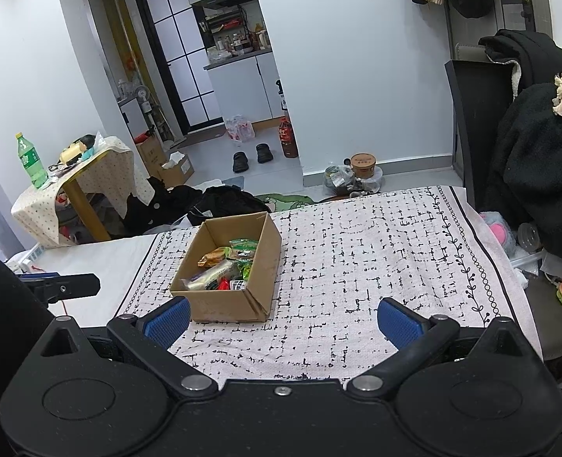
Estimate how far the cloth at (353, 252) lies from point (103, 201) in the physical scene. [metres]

1.59 metres

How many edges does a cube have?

Twelve edges.

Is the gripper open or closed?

The gripper is open, with its two blue-padded fingers wide apart.

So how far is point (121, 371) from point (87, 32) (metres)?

2.22 metres

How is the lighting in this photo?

Bright and fairly even.

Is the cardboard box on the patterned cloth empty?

No, it has items inside.

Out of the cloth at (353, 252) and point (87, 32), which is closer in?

the cloth at (353, 252)

